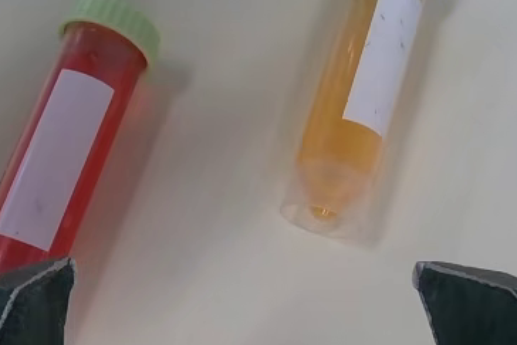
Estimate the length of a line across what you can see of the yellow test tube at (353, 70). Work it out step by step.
Real span ~ 2.7 cm
Endpoints: (327, 62), (399, 85)
Apparent span = sqrt((399 - 327)**2 + (85 - 62)**2) = 76 px
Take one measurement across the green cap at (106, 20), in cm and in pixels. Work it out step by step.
Real span ~ 3.0 cm
Endpoints: (74, 9), (159, 40)
Apparent span = sqrt((159 - 74)**2 + (40 - 9)**2) = 90 px
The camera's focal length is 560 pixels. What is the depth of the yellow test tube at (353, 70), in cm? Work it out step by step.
Depth = focal length * real span / apparent span = 560 * 2.7 / 76 = 19.9 cm
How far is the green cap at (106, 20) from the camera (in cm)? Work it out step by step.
Depth = focal length * real span / apparent span = 560 * 3.0 / 90 = 18.7 cm
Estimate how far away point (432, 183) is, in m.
0.207
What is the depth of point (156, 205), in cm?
19.5
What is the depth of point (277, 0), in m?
0.225
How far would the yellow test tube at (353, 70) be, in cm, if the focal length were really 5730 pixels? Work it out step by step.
Depth = focal length * real span / apparent span = 5730 * 2.7 / 76 = 203.6 cm
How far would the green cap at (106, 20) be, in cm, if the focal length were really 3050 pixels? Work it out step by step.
Depth = focal length * real span / apparent span = 3050 * 3.0 / 90 = 101.7 cm
